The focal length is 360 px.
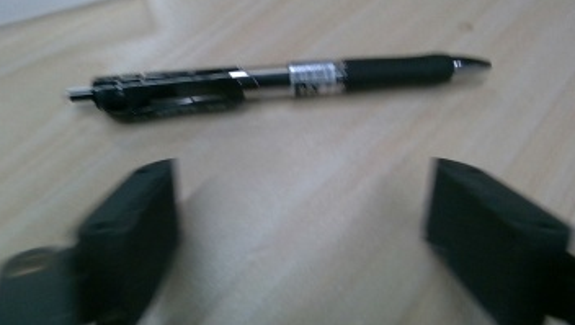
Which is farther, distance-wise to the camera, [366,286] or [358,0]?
[358,0]

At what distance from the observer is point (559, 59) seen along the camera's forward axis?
145mm

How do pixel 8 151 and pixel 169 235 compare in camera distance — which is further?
pixel 8 151

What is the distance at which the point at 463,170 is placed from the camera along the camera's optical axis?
8.5cm

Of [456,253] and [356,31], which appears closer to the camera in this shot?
[456,253]

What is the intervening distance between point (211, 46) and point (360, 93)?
6.1 cm

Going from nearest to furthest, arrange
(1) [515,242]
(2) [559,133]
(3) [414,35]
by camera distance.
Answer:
(1) [515,242]
(2) [559,133]
(3) [414,35]

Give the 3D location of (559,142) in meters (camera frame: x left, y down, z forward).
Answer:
(-0.093, -0.007, 0.126)

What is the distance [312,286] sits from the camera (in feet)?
0.323

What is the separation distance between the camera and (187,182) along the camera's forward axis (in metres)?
0.111

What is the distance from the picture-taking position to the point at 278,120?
0.124 m

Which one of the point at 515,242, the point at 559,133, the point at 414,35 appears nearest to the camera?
the point at 515,242

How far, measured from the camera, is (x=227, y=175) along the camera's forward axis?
11.3cm

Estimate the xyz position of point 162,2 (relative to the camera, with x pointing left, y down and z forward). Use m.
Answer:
(0.055, -0.070, 0.151)

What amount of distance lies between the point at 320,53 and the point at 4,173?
0.119 m

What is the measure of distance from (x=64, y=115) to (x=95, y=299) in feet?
0.278

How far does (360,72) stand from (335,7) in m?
0.048

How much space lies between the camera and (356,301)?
9.7 centimetres

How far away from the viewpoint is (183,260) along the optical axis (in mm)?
100

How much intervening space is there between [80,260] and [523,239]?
7.7cm

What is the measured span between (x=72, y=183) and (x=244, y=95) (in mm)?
63

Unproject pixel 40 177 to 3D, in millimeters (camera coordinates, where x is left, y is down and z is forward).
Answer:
(80, 5, 109)

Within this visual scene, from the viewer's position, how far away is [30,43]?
13.6 cm
